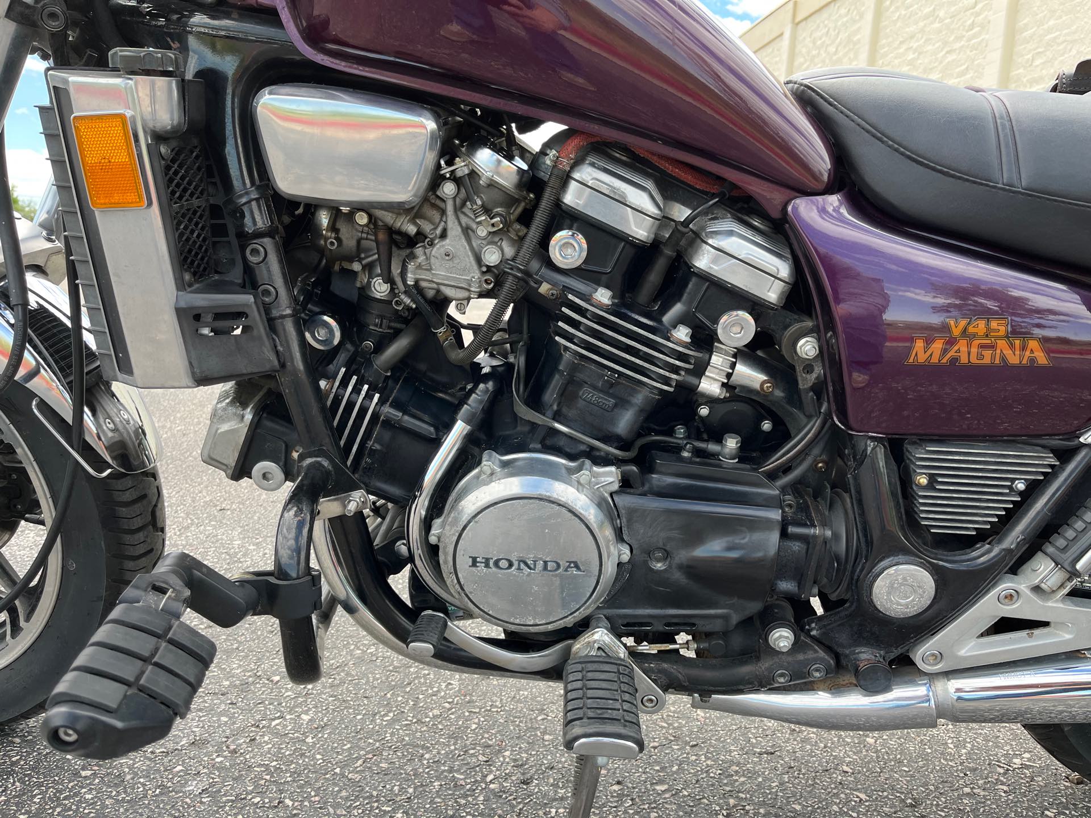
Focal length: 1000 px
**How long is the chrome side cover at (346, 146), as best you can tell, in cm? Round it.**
I'd say 14 cm.

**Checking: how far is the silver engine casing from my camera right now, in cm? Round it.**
Looks like 85 cm.

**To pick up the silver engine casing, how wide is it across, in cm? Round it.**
I'd say 16 cm.

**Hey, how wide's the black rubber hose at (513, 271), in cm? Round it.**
Somewhere near 2 cm.

